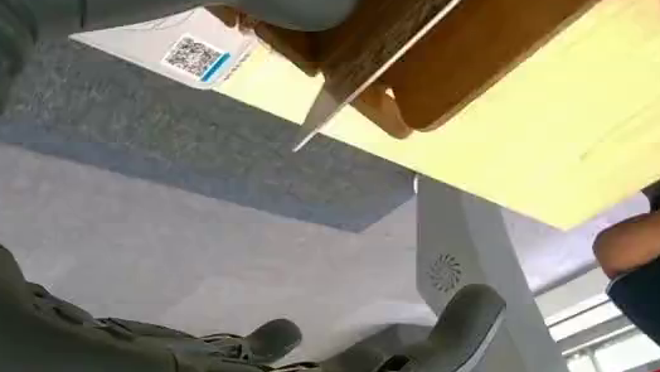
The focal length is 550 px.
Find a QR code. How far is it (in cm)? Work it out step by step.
Position in the image: (193, 56)
Edges: (173, 47), (218, 69)
Apparent span = sqrt((218 - 173)^2 + (69 - 47)^2) = 50 px
Actual span: about 2.4 cm
Distance from the camera = focal length * actual span / apparent span = 550 * 2.4 / 50 = 26.4 cm
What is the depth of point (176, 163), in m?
1.573
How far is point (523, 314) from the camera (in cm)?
123.7
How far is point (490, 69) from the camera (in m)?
0.154
